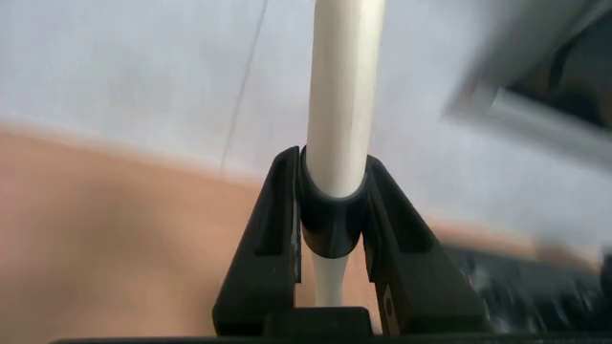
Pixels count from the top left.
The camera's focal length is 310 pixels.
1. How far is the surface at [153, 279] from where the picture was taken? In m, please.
0.483
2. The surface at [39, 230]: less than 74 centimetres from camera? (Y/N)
Y
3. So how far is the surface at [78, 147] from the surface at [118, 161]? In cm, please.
7.9
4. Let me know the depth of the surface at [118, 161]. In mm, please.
639
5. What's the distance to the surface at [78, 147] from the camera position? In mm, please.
624
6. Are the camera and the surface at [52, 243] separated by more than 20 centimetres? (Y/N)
Y
